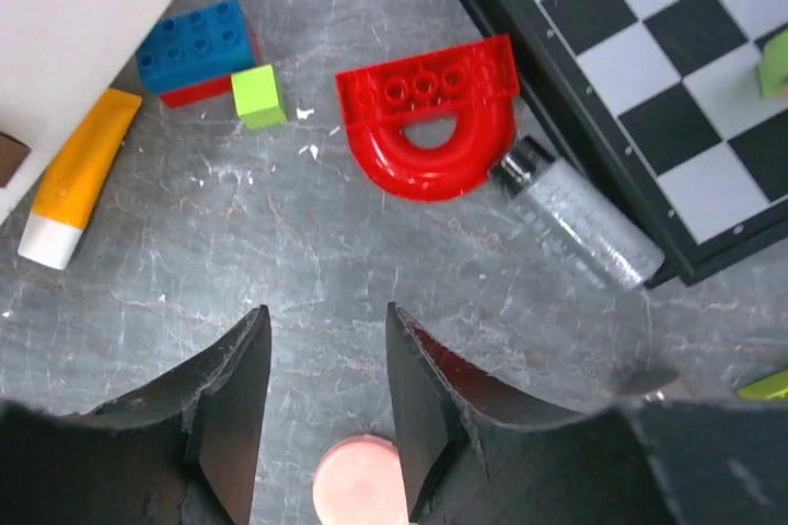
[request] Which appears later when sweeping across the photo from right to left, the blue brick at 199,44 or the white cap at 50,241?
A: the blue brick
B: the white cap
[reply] B
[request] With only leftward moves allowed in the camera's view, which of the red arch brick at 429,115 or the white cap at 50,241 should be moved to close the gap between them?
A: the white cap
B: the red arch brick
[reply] B
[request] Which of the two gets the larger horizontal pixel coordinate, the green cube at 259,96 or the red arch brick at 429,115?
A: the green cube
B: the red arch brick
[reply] B
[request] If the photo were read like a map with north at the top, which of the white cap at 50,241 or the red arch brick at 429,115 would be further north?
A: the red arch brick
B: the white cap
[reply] A
